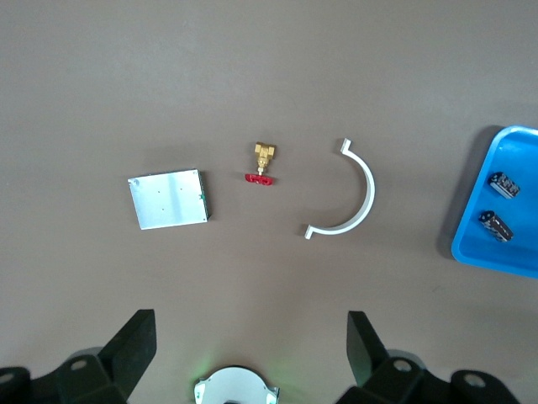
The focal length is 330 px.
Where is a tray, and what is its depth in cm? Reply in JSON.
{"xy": [513, 153], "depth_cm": 59.0}
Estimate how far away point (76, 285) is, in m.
0.69
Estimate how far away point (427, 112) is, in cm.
57.7
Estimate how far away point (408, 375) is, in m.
0.10
